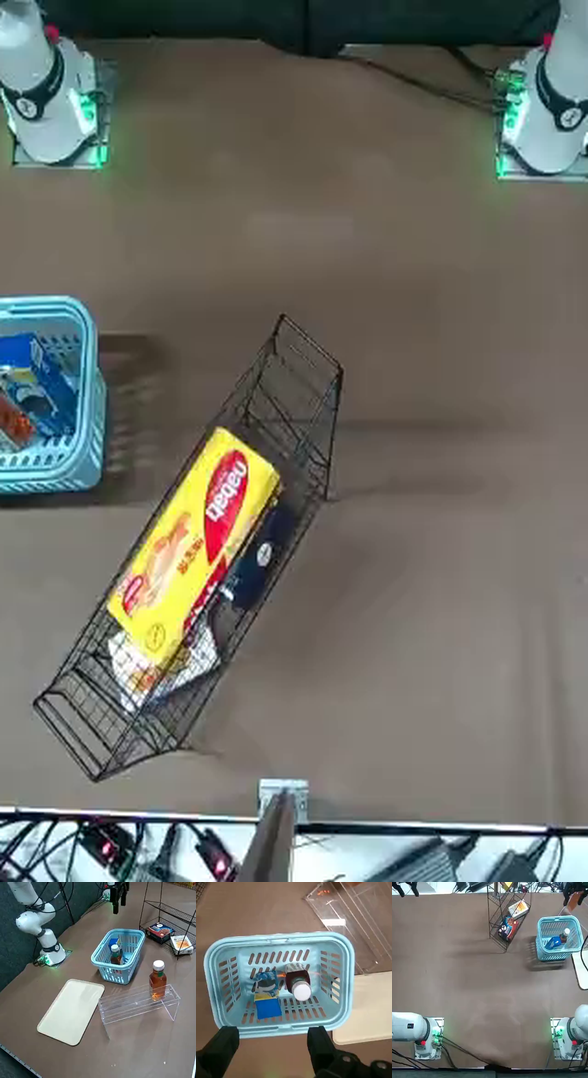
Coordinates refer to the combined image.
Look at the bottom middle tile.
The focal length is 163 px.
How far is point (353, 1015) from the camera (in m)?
0.584
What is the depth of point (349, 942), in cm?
34.0
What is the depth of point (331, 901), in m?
0.482
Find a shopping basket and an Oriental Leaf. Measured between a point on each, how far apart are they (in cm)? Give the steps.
Shopping basket: at (217, 946), depth ≈ 32.7 cm
Oriental Leaf: at (299, 983), depth ≈ 34.0 cm
Difference in the image plane ≈ 18.2 cm
Depth difference = 34.0 - 32.7 = 1.3 cm
Straight-line distance = √(difference in the image plane² + depth difference²) = √(18.2² + 1.3²) = 18.2 cm
